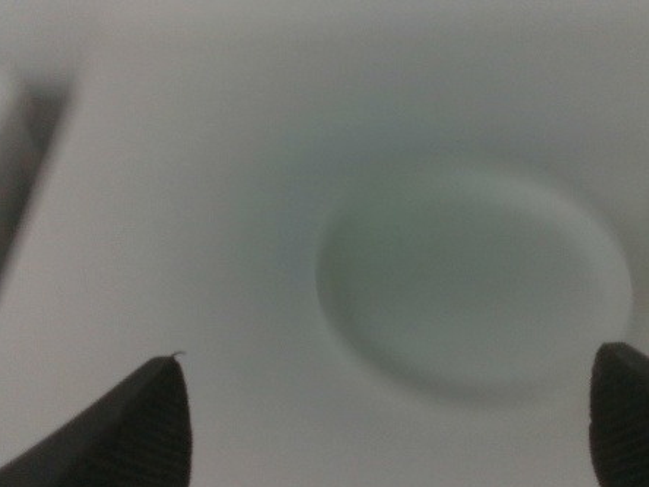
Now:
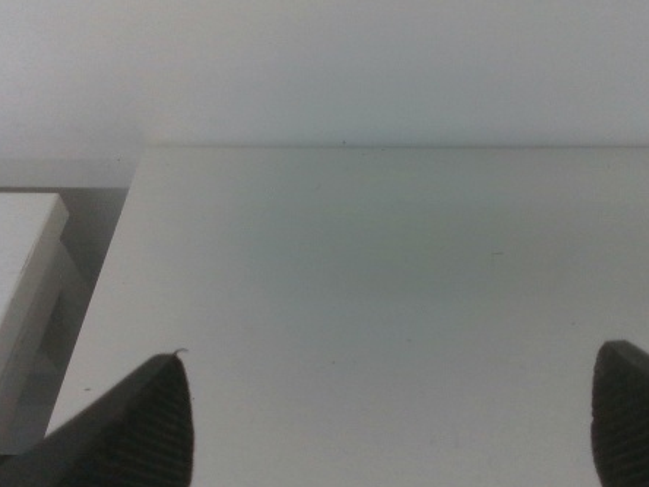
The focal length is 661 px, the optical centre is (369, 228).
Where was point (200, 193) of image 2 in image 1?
[159, 73]
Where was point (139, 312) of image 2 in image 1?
[102, 169]
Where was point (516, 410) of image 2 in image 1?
[464, 225]
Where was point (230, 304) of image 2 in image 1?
[190, 159]
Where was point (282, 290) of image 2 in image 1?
[241, 145]
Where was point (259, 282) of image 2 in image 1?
[218, 141]
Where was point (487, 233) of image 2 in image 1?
[436, 92]
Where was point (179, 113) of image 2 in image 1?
out of view
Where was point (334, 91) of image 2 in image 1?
out of view
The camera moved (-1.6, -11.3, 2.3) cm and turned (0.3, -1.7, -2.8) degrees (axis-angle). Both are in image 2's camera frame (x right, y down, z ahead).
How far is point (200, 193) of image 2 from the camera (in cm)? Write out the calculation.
Same point in image 1: (159, 73)
Lens distortion: small
Corrected for the turn = (159, 73) rotated by (-0.3, 1.7, 2.8) degrees = (188, 68)
Shift in y = 68 - 193 = -125 px
Pixels from centre = 68 - 228 = -160 px
Depth = (focal length · move down - pixels from centre · move ahead) / shift = (661 · (-11.3) - (-160) · 2.3) / (-125) = (-7469.3 - (-368)) / (-125) = -7101.3 / (-125) = 56.8 cm
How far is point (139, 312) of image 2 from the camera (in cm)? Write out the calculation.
Same point in image 1: (102, 169)
Lens distortion: small
Corrected for the turn = (102, 169) rotated by (-0.3, 1.7, 2.8) degrees = (128, 161)
Shift in y = 161 - 312 = -151 px
Pixels from centre = 161 - 228 = -67 px
Depth = (focal length · move down - pixels from centre · move ahead) / shift = (661 · (-11.3) - (-67) · 2.3) / (-151) = (-7469.3 - (-154.1)) / (-151) = -7315.2 / (-151) = 48.4 cm
